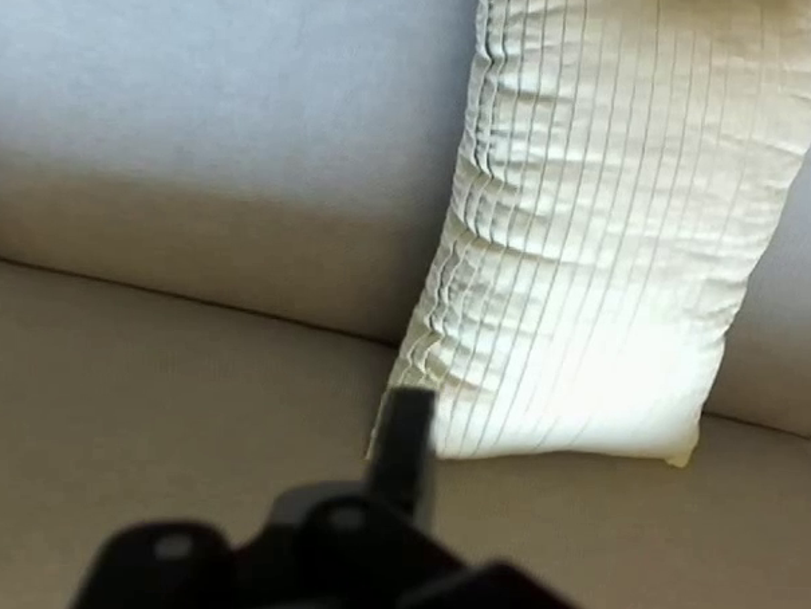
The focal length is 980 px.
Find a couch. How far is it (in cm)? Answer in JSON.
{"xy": [50, 94], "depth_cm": 75.8}
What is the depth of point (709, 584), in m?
0.751
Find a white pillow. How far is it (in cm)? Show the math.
Pixel: (652, 70)
Edges: (456, 171), (774, 228)
Size in pixels = √((774 − 456)² + (228 − 171)²) = 323 px
Real size ≈ 23.2 cm
Distance from the camera = focal length × real size ÷ size in pixels = 980 × 23.2 ÷ 323 = 70.4 cm
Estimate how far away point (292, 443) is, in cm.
75.7
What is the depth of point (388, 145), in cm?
78.3
